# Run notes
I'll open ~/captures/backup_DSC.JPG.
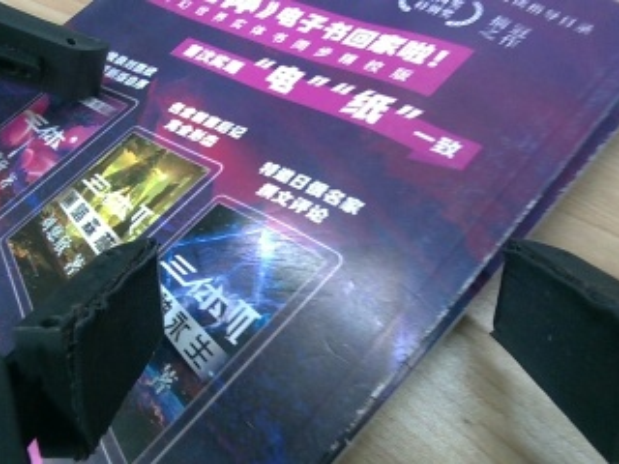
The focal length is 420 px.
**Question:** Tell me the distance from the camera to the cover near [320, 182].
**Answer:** The range from the camera to the cover near [320, 182] is 11.7 centimeters.

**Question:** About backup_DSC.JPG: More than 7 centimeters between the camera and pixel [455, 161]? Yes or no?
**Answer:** yes

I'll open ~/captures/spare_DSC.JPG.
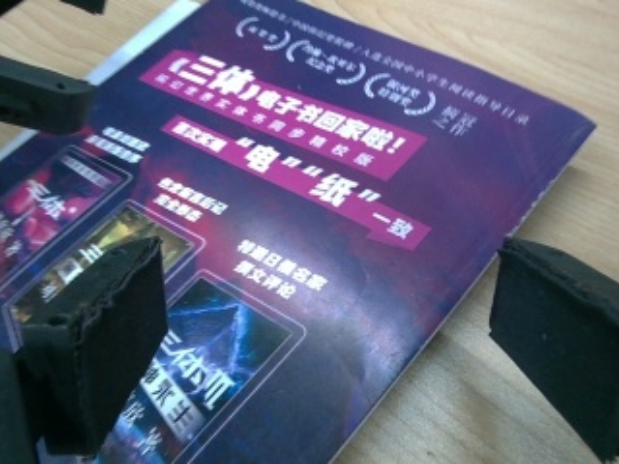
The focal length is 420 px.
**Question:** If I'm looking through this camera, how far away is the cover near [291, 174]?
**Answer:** From where the picture was taken, the cover near [291, 174] is about 14.9 centimeters away.

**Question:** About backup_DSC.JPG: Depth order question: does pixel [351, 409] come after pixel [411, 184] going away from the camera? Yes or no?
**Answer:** no

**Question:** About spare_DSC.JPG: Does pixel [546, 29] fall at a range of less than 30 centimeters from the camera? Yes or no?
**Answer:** yes

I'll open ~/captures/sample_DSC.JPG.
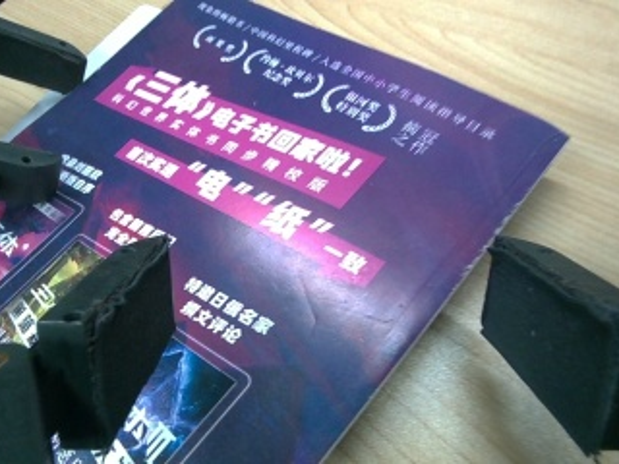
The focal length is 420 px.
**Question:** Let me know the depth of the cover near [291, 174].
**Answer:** The distance from the camera to the cover near [291, 174] comes out to 14.2 centimeters.

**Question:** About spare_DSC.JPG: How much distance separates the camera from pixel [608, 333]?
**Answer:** Pixel [608, 333] appears at a camera distance of 6.6 centimeters.

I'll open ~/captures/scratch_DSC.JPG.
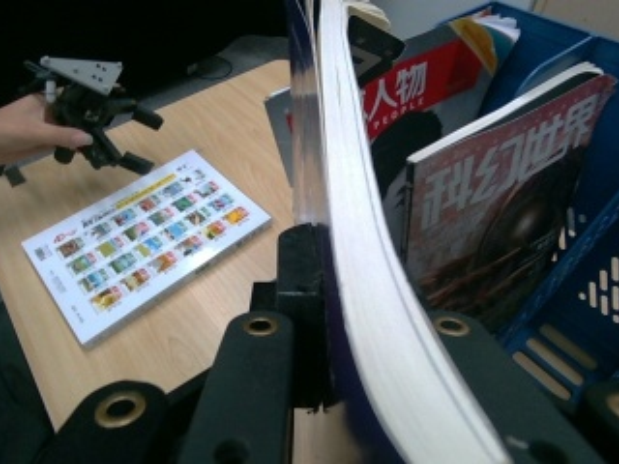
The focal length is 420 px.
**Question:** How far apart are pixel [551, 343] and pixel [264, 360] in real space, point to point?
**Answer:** As the crow flies, pixel [551, 343] to pixel [264, 360] is 46.6 centimeters.

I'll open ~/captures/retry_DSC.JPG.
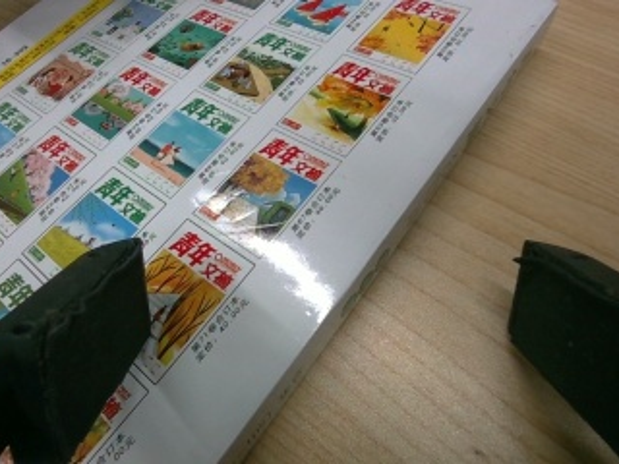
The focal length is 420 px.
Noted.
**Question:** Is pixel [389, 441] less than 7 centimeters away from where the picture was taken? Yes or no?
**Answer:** no

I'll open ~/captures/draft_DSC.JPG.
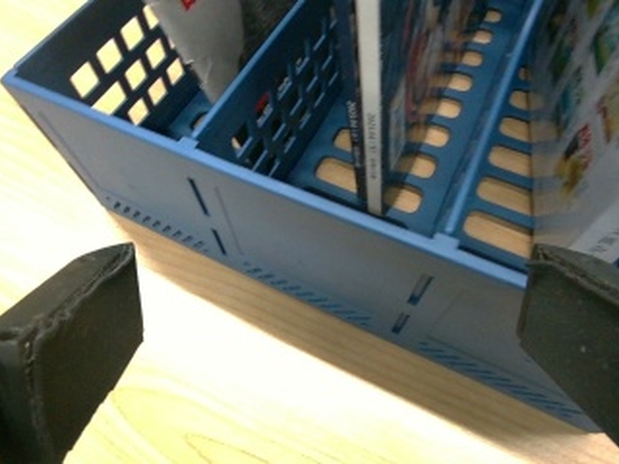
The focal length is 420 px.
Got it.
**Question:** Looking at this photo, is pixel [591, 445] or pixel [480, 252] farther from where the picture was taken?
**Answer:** Of pixel [591, 445] and pixel [480, 252], the camera is farther from pixel [480, 252].

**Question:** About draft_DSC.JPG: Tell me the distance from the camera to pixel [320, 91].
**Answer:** Pixel [320, 91] sits 22.6 centimeters from the camera.

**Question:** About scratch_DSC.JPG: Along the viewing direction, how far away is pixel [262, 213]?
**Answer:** The distance between the lens and pixel [262, 213] is 54.1 centimeters.

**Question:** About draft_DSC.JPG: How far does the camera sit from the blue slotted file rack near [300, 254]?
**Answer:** The image puts the blue slotted file rack near [300, 254] at a depth of 15.2 centimeters.

